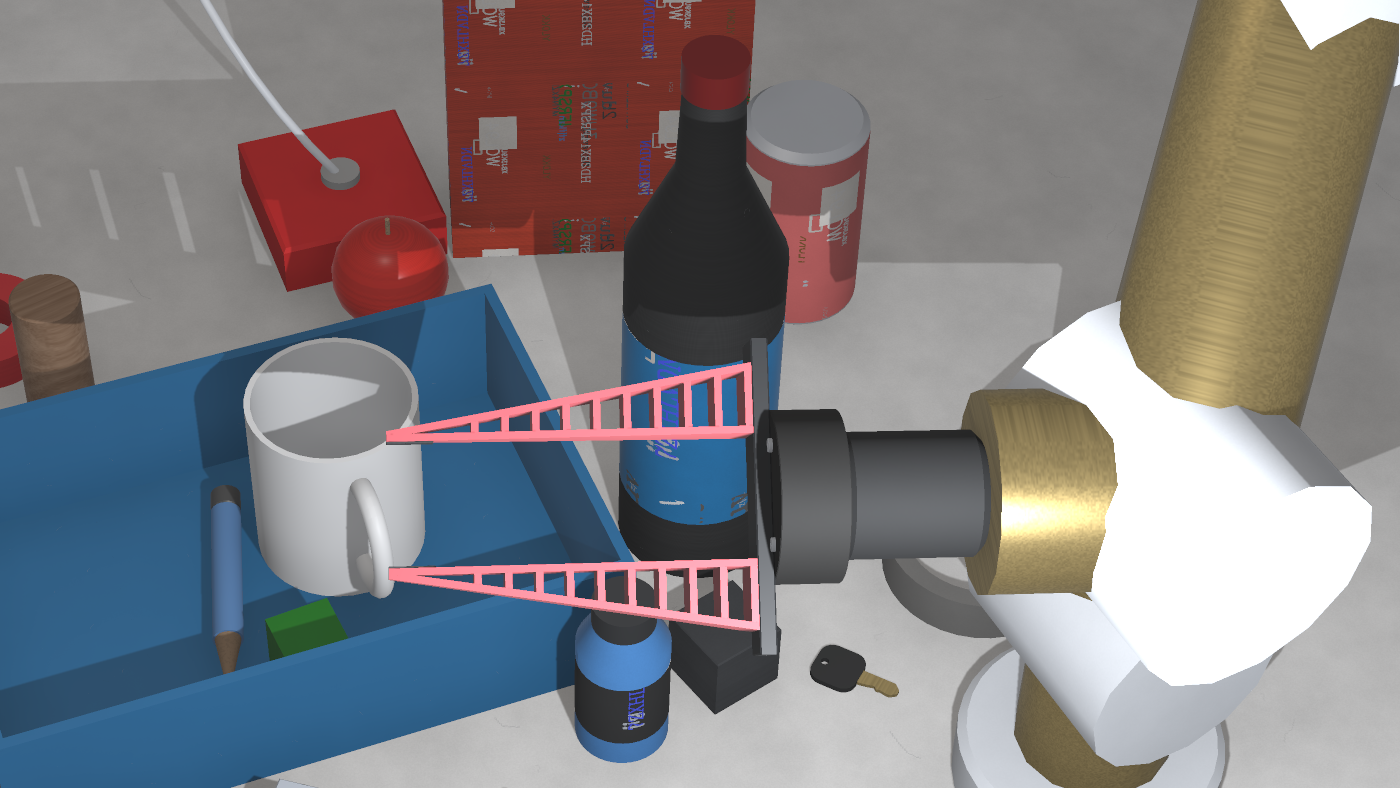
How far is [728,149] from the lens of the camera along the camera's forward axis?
1.291 m

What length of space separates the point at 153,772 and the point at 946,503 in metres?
0.485

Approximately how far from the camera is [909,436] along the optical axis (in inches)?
40.05

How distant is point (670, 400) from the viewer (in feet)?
4.507

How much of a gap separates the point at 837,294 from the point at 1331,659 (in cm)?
32.7

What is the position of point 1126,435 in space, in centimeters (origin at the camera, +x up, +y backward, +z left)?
(-1.4, -100.2, -14.5)

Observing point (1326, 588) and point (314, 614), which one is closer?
point (1326, 588)

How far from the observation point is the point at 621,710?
135.2cm

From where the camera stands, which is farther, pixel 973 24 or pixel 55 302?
pixel 973 24

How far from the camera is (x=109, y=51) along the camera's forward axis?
172.5cm

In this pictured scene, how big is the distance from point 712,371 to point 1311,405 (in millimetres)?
631

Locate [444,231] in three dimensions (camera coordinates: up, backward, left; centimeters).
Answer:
(8.8, -160.0, 13.8)

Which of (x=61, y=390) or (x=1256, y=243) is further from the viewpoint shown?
(x=61, y=390)

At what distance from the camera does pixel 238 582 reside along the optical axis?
1430 millimetres

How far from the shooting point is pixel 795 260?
60.93 inches

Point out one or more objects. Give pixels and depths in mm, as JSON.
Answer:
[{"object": "cylinder", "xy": [50, 336], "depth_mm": 1458}, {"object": "block", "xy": [720, 656], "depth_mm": 1379}]

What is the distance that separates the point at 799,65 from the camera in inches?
68.39

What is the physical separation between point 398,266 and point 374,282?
15 mm
